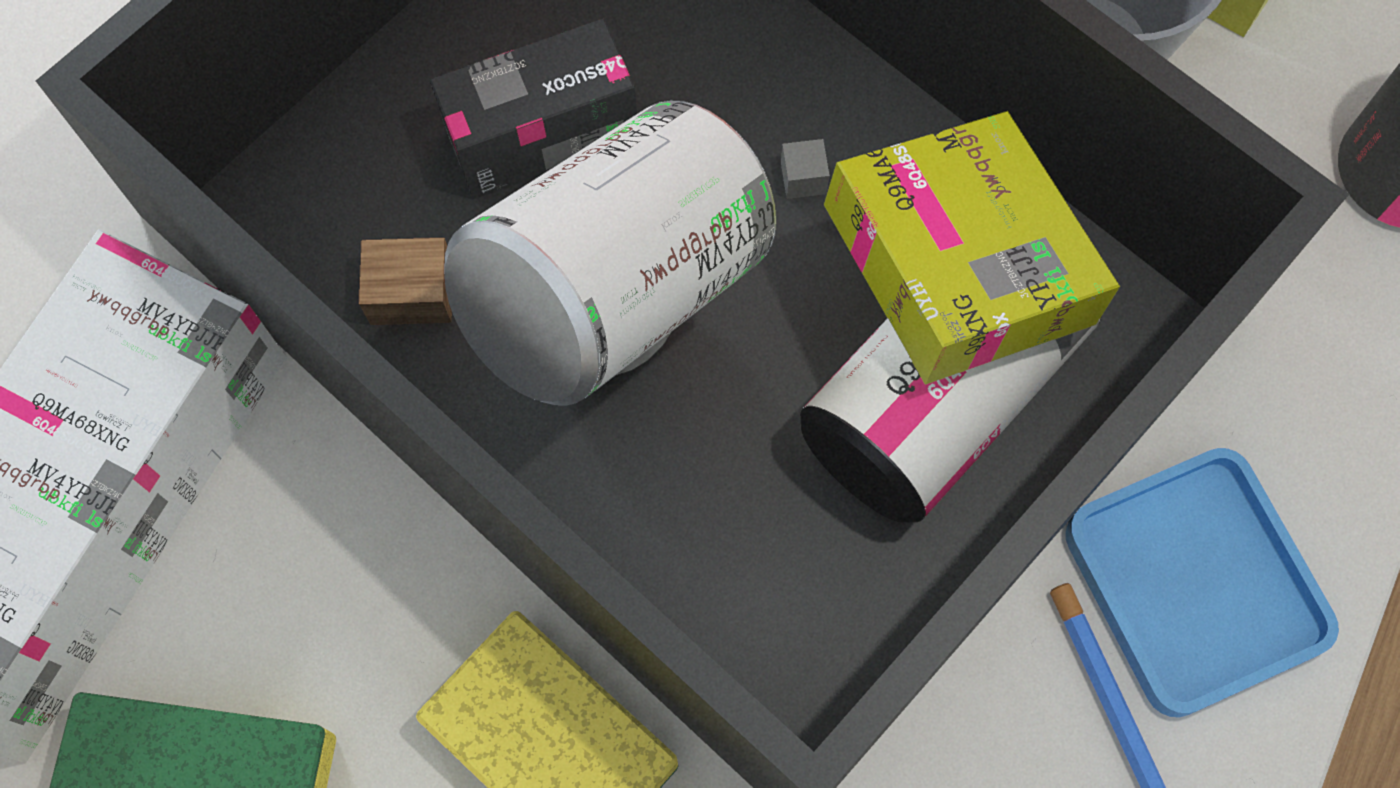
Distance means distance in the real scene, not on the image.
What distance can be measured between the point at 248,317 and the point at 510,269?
0.526ft

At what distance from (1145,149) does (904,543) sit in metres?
0.189

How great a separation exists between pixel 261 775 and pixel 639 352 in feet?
0.738

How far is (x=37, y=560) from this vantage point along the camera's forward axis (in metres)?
0.614

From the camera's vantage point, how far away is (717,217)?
583 mm

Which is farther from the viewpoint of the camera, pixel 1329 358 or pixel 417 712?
pixel 1329 358

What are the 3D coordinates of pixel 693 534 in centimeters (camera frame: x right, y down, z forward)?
(-0.3, 5.9, 67.8)

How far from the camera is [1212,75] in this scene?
0.751 m

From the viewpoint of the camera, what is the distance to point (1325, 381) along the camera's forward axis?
0.701 meters

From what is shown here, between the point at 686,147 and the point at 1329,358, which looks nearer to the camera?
the point at 686,147

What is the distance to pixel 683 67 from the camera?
2.464ft

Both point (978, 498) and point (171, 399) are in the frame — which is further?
point (978, 498)

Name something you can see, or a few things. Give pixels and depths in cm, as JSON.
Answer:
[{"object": "tray", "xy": [1200, 582], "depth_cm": 66.9}, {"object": "block", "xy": [404, 281], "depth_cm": 69.0}]

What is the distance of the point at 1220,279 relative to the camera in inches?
26.87

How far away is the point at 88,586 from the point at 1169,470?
442mm

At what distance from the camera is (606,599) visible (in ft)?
1.805

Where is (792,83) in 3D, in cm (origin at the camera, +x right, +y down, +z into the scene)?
(4.3, -14.4, 74.8)

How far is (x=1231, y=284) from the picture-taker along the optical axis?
0.587 meters
